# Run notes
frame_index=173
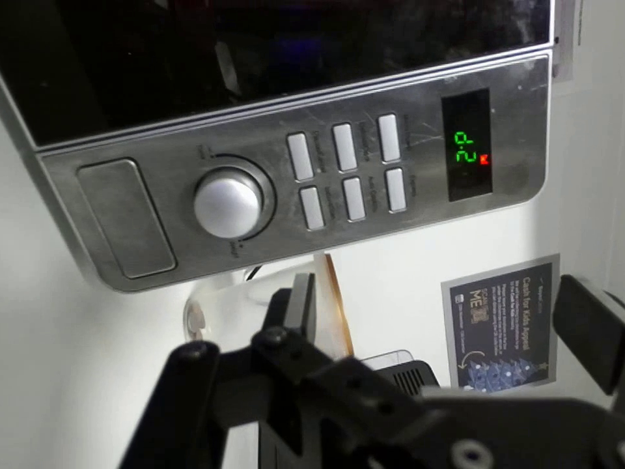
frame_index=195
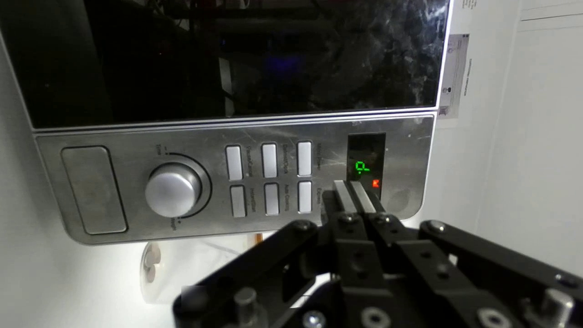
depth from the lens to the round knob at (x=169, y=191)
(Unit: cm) About 20.0 cm.
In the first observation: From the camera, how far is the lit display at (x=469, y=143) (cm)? About 23.2 cm.
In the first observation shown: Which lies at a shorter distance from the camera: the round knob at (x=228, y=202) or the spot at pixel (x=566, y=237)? The round knob at (x=228, y=202).
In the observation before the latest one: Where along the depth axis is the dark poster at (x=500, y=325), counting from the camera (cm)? About 92.5 cm.
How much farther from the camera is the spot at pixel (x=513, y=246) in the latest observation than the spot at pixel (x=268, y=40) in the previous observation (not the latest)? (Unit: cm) 52.0 cm.
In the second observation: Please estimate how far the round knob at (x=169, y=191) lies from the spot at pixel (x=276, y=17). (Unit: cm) About 11.7 cm.
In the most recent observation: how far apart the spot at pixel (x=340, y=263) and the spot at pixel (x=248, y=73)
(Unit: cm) About 13.0 cm.
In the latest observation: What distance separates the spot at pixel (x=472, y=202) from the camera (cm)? About 80.5 cm.
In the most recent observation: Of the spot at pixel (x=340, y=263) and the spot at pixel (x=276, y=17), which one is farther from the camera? The spot at pixel (x=276, y=17).
